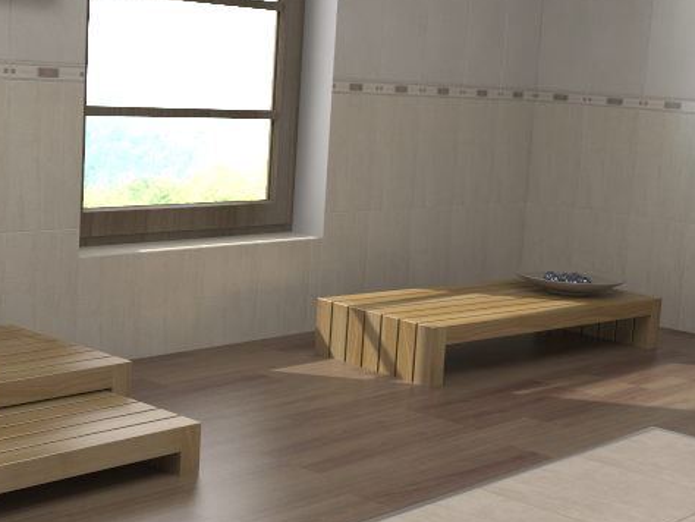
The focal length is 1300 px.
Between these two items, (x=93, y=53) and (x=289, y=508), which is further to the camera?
(x=93, y=53)

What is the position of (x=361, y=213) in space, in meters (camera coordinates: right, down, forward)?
(0.06, -0.21, 5.66)

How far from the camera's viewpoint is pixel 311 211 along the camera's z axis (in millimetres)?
5529

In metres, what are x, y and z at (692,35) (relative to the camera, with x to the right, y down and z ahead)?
(1.57, -1.03, 5.95)

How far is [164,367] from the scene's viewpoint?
4.71m

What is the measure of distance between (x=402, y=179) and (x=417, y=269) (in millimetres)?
445

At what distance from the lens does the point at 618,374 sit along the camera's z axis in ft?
16.7

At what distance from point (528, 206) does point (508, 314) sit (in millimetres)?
1704

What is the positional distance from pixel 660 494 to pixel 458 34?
2942mm

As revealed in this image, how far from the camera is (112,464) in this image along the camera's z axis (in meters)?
3.31

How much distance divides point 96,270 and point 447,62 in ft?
6.98

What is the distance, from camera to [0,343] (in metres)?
3.95

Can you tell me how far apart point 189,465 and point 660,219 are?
330 centimetres

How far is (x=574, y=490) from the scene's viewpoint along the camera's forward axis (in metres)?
3.60

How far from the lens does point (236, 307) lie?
517cm

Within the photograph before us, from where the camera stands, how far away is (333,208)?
18.1ft

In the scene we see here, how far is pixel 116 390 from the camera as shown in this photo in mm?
3806

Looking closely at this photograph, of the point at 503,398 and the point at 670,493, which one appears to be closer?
the point at 670,493

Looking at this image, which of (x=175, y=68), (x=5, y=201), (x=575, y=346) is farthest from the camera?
(x=575, y=346)

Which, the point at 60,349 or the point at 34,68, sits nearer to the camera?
the point at 60,349

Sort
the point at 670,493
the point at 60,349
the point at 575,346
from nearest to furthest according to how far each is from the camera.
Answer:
the point at 670,493, the point at 60,349, the point at 575,346

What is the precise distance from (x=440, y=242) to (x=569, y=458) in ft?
7.64

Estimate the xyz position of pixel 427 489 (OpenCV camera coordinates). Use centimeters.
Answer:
(22, 62, 353)
